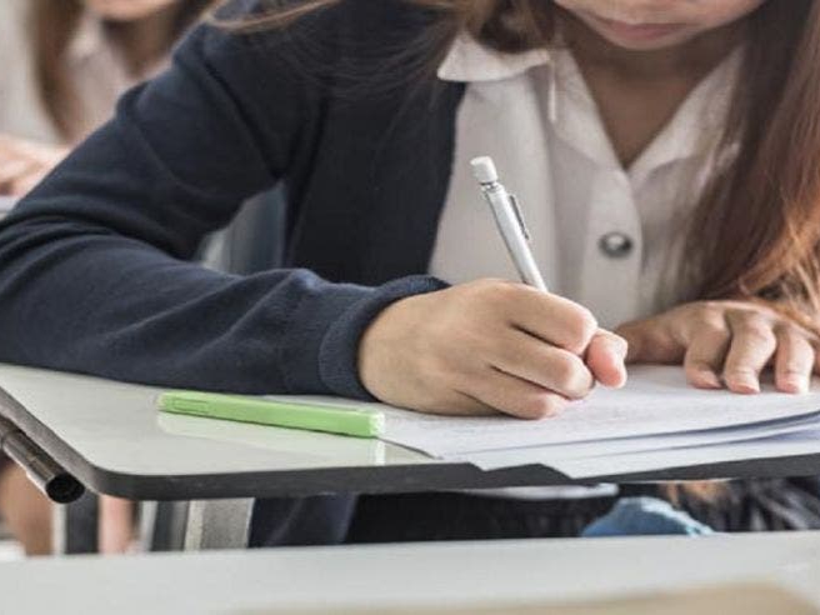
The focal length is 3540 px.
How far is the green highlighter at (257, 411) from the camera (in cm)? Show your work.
Opposite edges: (158, 398), (383, 425)
Physical size ≈ 10.4 cm
Size in pixels = √((383 - 158)² + (425 - 398)²) = 227 px
Depth = focal length · physical size / size in pixels = 3540 · 10.4 / 227 = 162.2 cm
